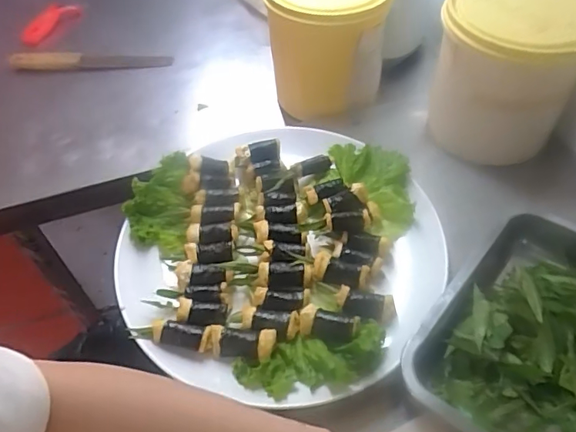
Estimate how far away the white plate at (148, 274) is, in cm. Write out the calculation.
Edges: (114, 267), (448, 267)
Real size ≈ 37.0 cm
Size in the image = 448 - 114 = 334 px
Focal length ≈ 490 px
Depth = focal length × real size / size in the image = 490 × 37.0 / 334 = 54.3 cm
